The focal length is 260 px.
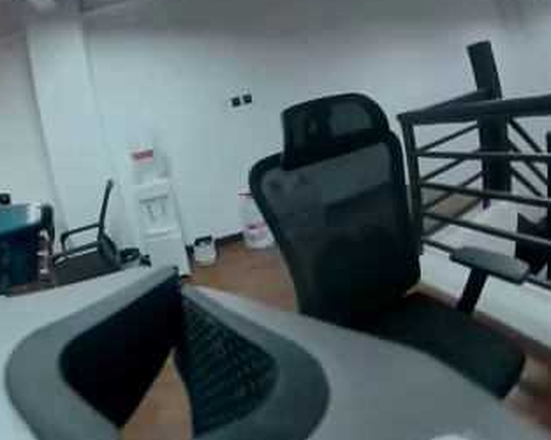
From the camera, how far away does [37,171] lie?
2.014 m

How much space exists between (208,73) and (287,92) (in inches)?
34.23

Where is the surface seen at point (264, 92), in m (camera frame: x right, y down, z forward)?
(-0.054, -1.290, 2.597)

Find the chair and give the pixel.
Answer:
(354,222)

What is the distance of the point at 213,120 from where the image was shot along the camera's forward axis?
98.72 inches

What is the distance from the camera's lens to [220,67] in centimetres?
237.9

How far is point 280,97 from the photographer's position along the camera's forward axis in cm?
266.5

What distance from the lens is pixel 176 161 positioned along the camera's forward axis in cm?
249.9

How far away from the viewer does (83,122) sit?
199.8 cm

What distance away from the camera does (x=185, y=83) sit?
2.306 m

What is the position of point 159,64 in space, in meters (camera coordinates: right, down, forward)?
(-1.087, -1.516, 2.157)

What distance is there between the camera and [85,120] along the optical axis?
200.0cm
